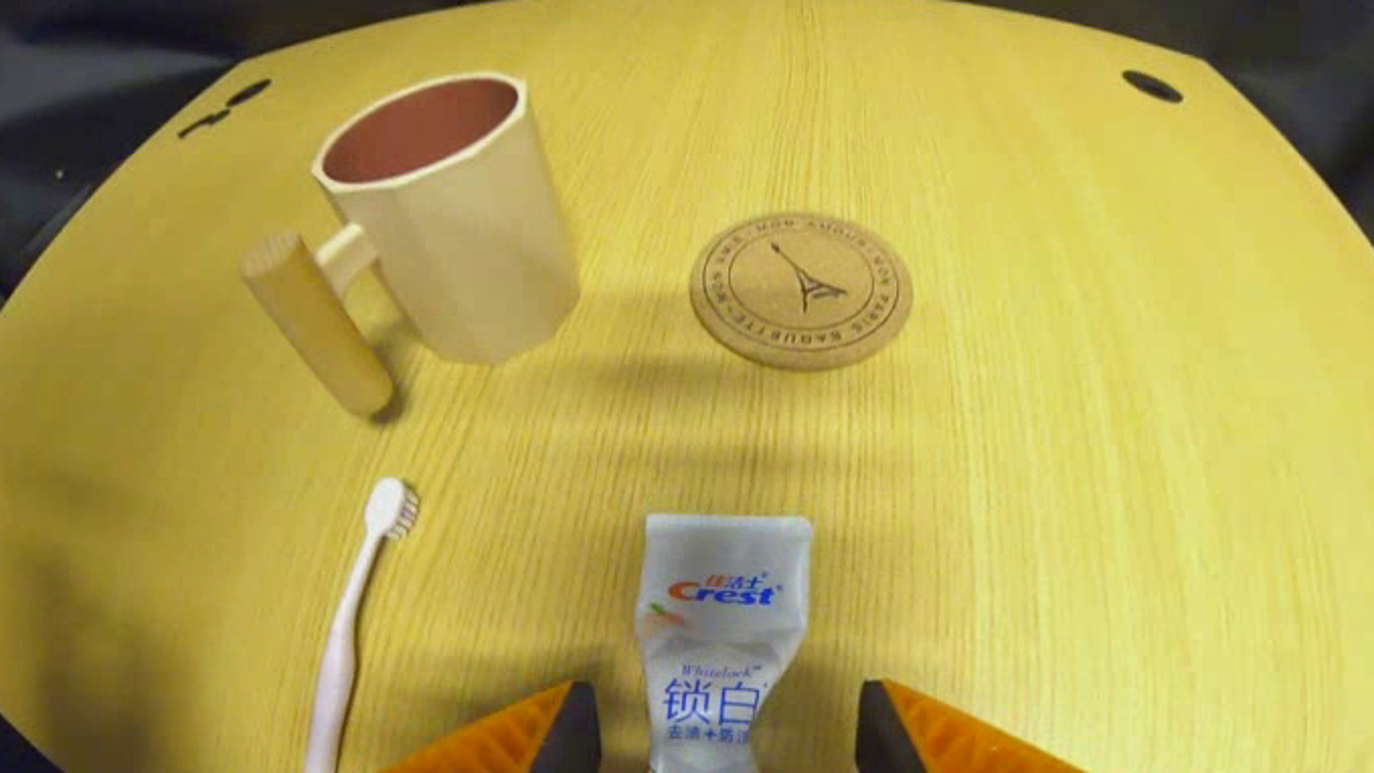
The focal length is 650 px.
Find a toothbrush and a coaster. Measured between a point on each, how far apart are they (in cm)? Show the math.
Toothbrush: pixel (387, 504), depth ~ 19.9 cm
Coaster: pixel (802, 288), depth ~ 25.3 cm
Offset across the image ~ 17.2 cm
Depth offset = 25.3 - 19.9 = 5.4 cm
Distance = sqrt(offset across the image**2 + depth offset**2) = sqrt(17.2**2 + 5.4**2) = 18.0 cm
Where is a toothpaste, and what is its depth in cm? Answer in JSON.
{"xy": [739, 652], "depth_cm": 15.0}
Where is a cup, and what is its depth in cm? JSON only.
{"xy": [434, 170], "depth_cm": 16.2}
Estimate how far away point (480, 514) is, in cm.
21.0
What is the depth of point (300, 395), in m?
0.242
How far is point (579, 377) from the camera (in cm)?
24.0
